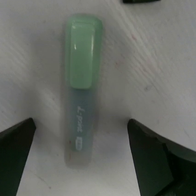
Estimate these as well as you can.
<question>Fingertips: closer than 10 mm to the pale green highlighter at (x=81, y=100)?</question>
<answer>No</answer>
